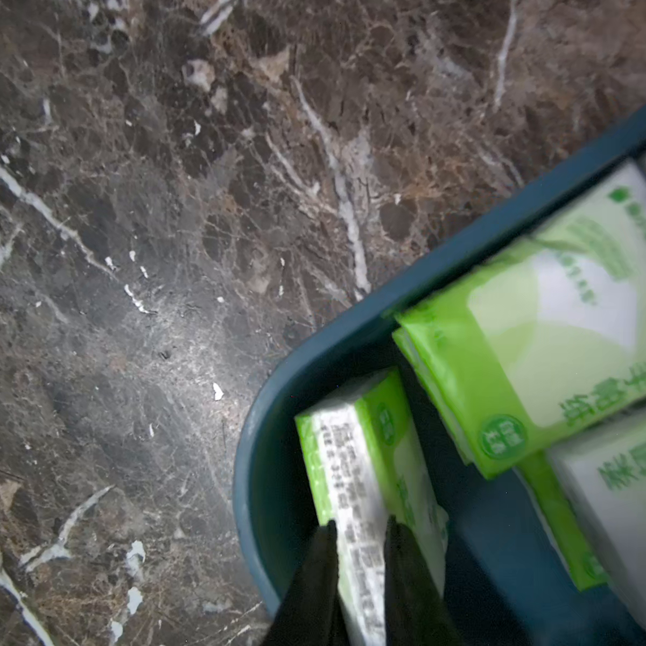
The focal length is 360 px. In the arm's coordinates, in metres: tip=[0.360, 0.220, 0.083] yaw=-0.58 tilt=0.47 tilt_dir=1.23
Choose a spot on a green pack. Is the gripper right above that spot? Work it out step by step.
Green pack: pixel (365, 464)
Where the gripper would land: (362, 521)
Error right in the picture ≈ 0.001 m
Error up in the picture ≈ 0.015 m
Picture right, in the arm's axes = (cos(yaw), sin(yaw)) = (cos(-0.58), sin(-0.58)) = (0.836, -0.548)
Picture up, in the arm's axes = (-sin(yaw), cos(yaw)) = (0.548, 0.836)
Move = error right · picture right + error up · picture up = 0.001 · (0.836, -0.548) + 0.015 · (0.548, 0.836) = (0.009, 0.012) m
New position = tip + move = (0.360, 0.220) + (0.009, 0.012) = (0.369, 0.232) m
Distance to move = √(0.009² + 0.012²) = 0.015 m
Lined up (within 0.02 m)? 0.015 < 0.02, so yes
